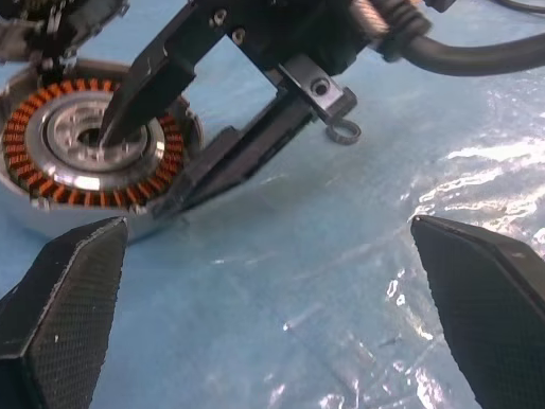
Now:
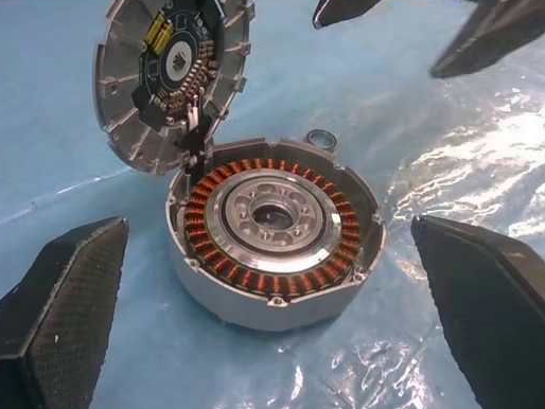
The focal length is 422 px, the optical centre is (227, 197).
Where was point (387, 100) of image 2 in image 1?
[418, 97]
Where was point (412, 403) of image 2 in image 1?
[418, 396]
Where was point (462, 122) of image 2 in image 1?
[497, 124]
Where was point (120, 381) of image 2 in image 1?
[114, 341]
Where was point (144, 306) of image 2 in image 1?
[148, 271]
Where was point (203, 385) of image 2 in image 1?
[199, 354]
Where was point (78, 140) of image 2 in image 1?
hidden
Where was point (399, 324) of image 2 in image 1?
[411, 316]
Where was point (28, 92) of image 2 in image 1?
hidden
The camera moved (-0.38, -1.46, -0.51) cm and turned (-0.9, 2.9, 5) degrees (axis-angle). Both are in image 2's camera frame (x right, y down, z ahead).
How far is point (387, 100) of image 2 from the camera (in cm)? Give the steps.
In image 1: (418, 97)
Lens distortion: small
Corrected for the turn = (418, 97) rotated by (0.9, -2.9, -5) degrees = (384, 77)
Parallax in y = 77 − 100 = -23 px
Pixels from centre = 77 − 197 = -120 px
Depth = (focal length × move down − pixels from centre × move ahead) / parallax = (422 × (-1.46) − (-120) × (-0.51)) / (-23) = (-616.12 − 61.2) / (-23) = -677.32 / (-23) = 29.4 cm
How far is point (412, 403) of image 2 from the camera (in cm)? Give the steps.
In image 1: (418, 396)
Lens distortion: small
Corrected for the turn = (418, 396) rotated by (0.9, -2.9, -5) degrees = (407, 368)
Parallax in y = 368 − 403 = -35 px
Pixels from centre = 368 − 197 = 171 px
Depth = (focal length × move down − pixels from centre × move ahead) / parallax = (422 × (-1.46) − 171 × (-0.51)) / (-35) = (-616.12 − (-87.21)) / (-35) = -528.91 / (-35) = 15.1 cm
